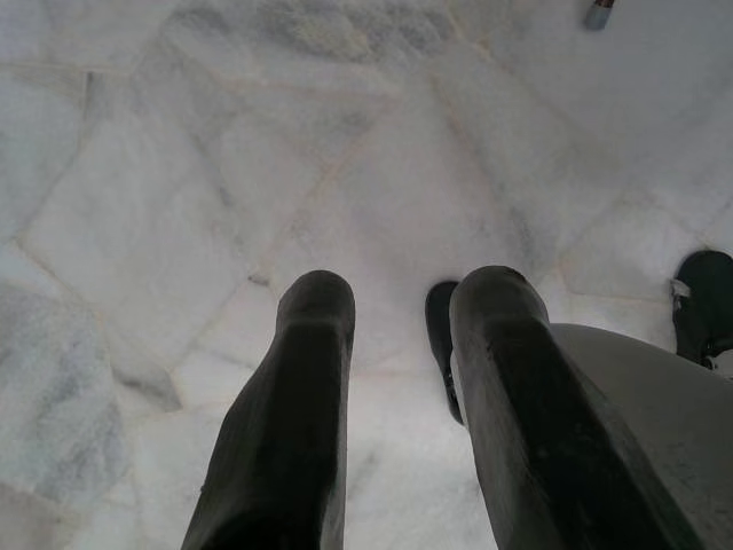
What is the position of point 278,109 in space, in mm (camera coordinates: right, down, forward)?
(-122, -212, 610)

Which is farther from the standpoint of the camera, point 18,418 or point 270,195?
point 18,418

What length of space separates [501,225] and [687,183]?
22.7cm

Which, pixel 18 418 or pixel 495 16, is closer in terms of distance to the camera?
pixel 495 16

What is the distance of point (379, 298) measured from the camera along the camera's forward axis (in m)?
0.613

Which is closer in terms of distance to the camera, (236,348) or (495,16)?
(495,16)

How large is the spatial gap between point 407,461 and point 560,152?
17.56 inches

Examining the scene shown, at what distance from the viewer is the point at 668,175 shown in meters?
0.566

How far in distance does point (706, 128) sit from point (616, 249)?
17.3cm

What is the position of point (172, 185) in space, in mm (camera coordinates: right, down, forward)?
(-271, -118, 633)

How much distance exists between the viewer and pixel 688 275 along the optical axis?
0.572 meters

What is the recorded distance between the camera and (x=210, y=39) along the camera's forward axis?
2.018 ft

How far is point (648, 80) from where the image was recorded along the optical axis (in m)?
0.560

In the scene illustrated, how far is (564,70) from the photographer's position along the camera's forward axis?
570mm

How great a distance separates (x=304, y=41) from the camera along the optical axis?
601mm

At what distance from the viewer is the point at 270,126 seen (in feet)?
2.012

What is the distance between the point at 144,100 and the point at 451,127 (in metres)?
0.415

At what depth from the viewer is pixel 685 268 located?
1.877ft

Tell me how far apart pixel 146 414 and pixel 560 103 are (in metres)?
0.695

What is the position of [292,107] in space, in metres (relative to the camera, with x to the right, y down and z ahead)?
(-0.103, -0.215, 0.608)

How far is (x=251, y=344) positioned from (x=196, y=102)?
0.333 metres
